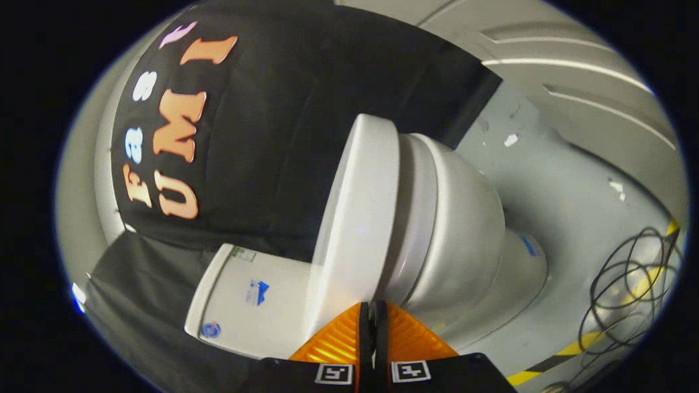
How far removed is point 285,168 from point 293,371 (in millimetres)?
1001

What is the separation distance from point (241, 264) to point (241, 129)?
26.42 inches

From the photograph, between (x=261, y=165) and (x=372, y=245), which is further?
(x=261, y=165)

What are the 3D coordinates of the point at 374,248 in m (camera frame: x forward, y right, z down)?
(0.132, 0.015, 0.037)

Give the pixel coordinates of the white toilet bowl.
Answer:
[467,234]

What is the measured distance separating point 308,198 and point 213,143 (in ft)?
1.957

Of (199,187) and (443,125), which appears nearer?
(443,125)

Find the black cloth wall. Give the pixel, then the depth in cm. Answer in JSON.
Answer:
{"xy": [313, 87], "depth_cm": 77.7}

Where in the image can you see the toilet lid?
(359, 218)

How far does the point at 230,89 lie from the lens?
2.438ft

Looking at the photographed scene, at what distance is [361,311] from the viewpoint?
0.385 ft

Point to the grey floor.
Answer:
(559,187)

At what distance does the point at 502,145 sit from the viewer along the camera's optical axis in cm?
59.7

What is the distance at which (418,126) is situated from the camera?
0.877 m

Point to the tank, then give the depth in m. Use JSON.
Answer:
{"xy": [250, 301], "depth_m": 0.449}

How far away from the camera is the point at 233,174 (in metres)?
0.988

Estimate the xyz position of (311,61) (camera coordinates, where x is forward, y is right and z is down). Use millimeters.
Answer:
(708, -167, -624)

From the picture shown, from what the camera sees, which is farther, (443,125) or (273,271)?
(443,125)

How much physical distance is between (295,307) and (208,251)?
104.4cm

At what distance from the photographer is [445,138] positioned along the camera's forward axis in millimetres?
907

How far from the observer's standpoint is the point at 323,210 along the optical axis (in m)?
1.153

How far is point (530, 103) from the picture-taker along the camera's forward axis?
0.484 m
